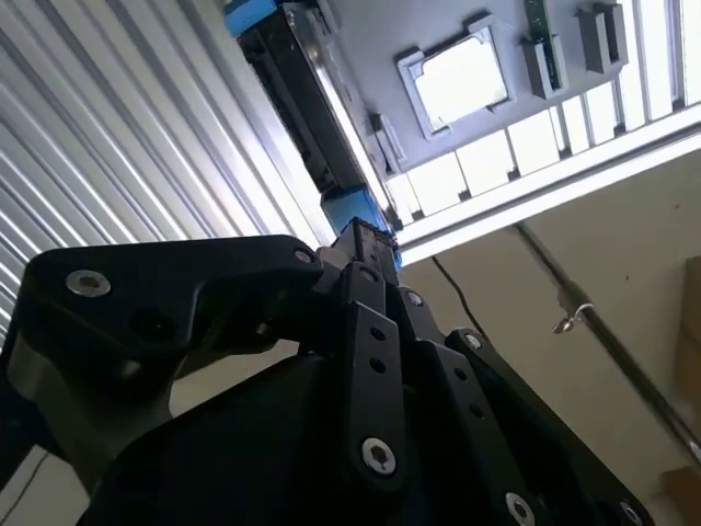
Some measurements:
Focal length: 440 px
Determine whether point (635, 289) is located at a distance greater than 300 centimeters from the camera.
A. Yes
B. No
B.
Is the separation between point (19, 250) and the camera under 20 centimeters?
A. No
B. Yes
A.
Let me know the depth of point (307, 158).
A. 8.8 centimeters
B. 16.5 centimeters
B.
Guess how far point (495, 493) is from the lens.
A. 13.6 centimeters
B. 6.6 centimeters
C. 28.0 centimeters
B.
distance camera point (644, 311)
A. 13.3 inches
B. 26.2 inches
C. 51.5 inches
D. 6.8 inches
C.
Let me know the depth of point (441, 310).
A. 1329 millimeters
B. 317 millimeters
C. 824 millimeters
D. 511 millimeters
A.
